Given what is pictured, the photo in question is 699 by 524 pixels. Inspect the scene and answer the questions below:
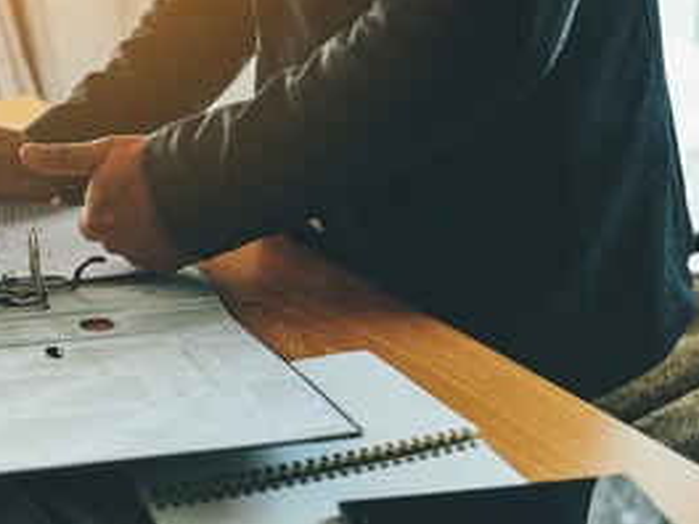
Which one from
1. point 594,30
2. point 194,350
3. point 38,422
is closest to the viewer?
point 38,422

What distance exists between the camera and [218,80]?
4.41 ft

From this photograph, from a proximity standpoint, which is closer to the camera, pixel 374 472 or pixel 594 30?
pixel 374 472

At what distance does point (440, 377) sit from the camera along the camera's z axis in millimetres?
828

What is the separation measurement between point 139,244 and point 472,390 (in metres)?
0.27

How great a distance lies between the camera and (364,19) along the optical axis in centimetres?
88

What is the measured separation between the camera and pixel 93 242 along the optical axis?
1.01 meters

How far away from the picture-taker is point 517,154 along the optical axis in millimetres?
1006

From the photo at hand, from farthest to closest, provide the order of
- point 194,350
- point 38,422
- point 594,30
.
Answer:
point 594,30 → point 194,350 → point 38,422

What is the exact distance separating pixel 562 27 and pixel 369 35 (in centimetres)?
13

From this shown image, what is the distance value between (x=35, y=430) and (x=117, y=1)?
2473 mm

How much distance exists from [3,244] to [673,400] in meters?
0.69

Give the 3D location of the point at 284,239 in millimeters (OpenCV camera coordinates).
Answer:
(-59, -20, 1128)

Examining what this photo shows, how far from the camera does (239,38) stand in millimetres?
1338

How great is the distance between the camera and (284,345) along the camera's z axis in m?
0.88

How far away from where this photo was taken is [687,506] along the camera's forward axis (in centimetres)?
66

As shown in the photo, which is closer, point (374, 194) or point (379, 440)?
point (379, 440)

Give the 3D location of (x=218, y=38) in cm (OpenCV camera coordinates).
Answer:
(-14, -23, 132)

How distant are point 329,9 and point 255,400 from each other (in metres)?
0.44

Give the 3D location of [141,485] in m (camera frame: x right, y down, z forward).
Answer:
(-0.11, 0.12, 0.64)

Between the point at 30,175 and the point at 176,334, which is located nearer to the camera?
the point at 176,334

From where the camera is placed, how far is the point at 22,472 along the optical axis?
58 centimetres

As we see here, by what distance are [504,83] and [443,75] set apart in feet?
0.15
